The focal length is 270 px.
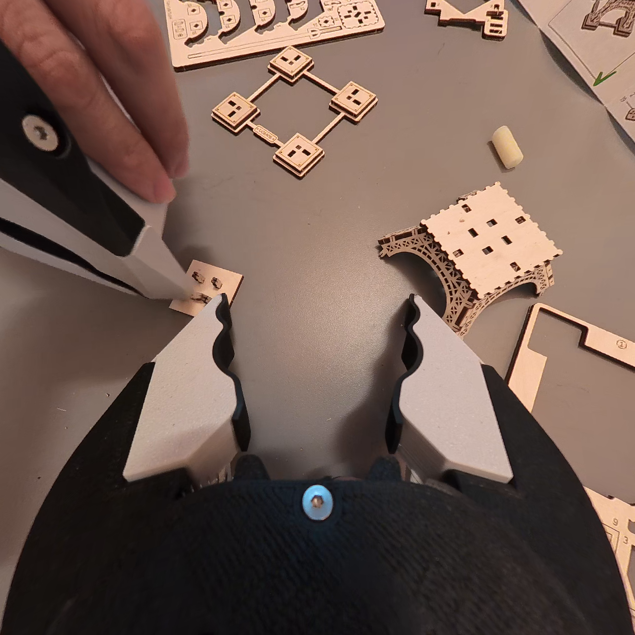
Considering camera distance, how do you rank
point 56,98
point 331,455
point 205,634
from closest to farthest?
point 205,634
point 56,98
point 331,455

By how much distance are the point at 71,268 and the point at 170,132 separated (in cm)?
6.6

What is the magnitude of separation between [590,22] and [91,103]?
11.86 inches

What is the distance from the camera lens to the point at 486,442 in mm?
64

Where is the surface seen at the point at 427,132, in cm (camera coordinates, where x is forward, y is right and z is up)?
(18.1, 7.5, 12.6)

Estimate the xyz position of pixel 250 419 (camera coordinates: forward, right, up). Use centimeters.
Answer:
(13.7, -3.5, -5.2)

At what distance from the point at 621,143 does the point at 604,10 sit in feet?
0.287

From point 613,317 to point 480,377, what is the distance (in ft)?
0.422

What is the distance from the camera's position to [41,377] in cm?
14.4

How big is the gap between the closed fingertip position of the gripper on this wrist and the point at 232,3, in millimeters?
257

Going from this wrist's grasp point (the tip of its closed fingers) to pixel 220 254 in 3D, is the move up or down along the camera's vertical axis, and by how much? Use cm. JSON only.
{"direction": "up", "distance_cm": 2.4}

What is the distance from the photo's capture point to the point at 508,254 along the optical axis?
0.406 ft

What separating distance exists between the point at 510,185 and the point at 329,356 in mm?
158

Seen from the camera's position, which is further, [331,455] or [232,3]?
[232,3]

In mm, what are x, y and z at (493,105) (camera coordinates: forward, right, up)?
(186, 123, 148)

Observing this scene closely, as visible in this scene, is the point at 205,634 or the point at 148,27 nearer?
the point at 205,634

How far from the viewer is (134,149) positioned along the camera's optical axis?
0.279 ft

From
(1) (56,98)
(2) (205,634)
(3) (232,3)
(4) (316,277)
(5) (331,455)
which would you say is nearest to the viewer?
(2) (205,634)

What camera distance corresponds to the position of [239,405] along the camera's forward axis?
7.3cm

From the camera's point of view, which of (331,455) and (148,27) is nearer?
(148,27)

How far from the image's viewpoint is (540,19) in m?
0.201

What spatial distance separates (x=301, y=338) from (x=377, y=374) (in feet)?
0.147

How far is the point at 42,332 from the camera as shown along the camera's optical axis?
0.151 m

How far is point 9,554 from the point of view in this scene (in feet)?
0.404

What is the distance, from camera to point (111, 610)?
3.8cm

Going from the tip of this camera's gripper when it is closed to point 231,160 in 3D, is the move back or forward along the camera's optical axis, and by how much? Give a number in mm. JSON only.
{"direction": "forward", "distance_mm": 27}

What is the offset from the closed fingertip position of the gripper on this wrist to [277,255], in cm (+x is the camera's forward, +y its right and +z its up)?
(0.8, -2.4, 2.3)
